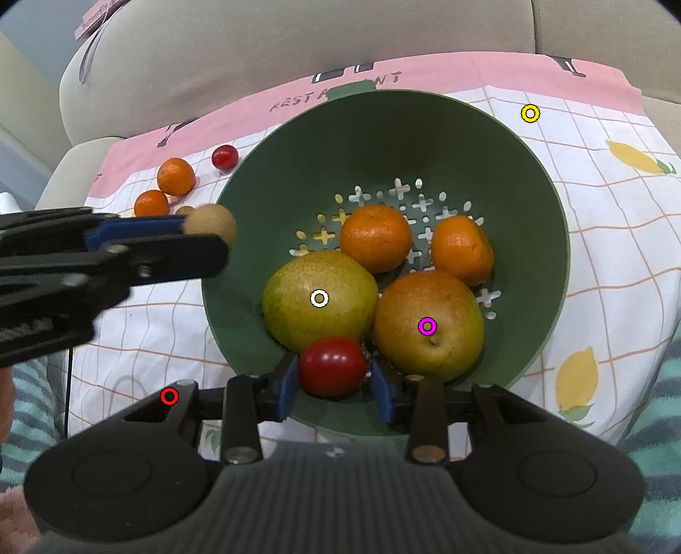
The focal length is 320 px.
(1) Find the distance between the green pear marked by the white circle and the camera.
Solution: 0.169 metres.
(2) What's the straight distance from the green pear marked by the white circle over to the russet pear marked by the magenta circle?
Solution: 0.060 metres.
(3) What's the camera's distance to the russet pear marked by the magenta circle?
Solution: 0.138 metres.
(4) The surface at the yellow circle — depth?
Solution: 0.228 metres.
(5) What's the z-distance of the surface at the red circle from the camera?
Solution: 0.080 metres.
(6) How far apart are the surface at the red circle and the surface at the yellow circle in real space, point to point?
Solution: 0.340 metres.
